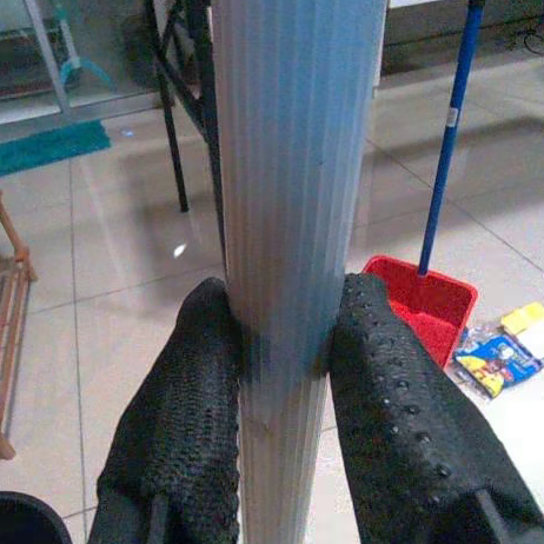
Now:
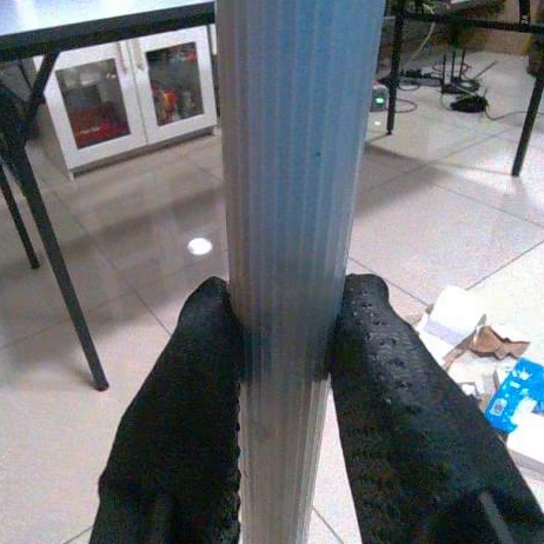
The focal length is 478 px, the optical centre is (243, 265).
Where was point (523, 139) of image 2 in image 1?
out of view
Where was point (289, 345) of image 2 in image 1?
moved
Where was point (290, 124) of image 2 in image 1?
moved
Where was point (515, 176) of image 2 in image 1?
out of view
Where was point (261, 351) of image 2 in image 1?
on the gripper
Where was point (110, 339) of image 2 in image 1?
hidden
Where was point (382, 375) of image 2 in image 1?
on the gripper
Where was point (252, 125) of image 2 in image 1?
moved
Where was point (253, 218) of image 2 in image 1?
moved
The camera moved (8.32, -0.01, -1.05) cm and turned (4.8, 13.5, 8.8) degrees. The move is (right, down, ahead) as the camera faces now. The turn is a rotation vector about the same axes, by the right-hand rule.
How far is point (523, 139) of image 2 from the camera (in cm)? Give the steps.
Same point in image 1: out of view, so can't triangulate
Depth by eye ≈ 160.9 cm
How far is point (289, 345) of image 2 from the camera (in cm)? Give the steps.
Same point in image 1: it moved, so can't triangulate
Depth by eye ≈ 8.5 cm
